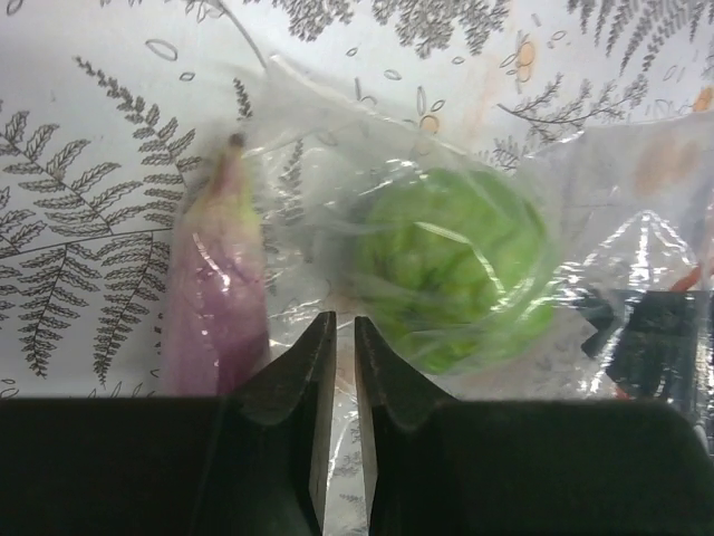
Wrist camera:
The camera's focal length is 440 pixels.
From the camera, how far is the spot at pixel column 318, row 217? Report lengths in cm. It's roughly 17.0 cm from the lens.
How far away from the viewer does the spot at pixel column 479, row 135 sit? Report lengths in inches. 7.8 in or so.
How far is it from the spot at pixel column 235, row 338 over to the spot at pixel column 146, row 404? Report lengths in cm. It comes to 10.8 cm.
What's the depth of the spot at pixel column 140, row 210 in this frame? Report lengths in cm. Roughly 13.7 cm from the viewpoint.
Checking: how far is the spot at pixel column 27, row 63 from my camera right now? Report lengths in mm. It's roughly 111 mm from the lens.
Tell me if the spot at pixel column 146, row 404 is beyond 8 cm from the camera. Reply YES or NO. NO
